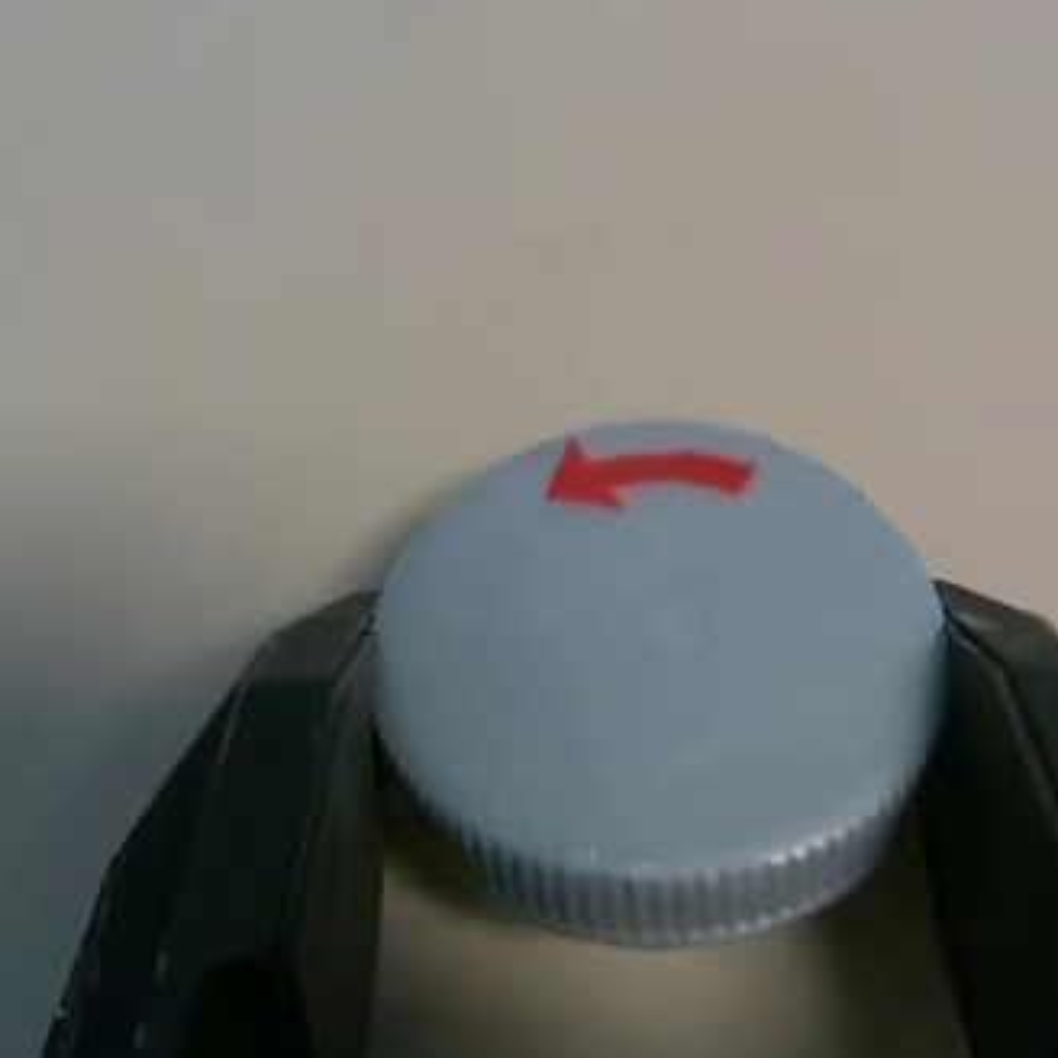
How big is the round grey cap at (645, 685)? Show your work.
Real span: about 4.9 cm
Endpoints: (375, 685), (940, 685)
Apparent span = 940 - 375 = 565 px
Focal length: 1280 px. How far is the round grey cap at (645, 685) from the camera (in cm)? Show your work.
Distance from the camera = focal length * real span / apparent span = 1280 * 4.9 / 565 = 11.1 cm
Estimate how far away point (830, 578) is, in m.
0.12
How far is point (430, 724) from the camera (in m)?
0.11
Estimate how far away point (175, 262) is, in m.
0.16
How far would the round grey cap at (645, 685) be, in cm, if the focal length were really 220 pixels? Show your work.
Distance from the camera = focal length * real span / apparent span = 220 * 4.9 / 565 = 1.9 cm
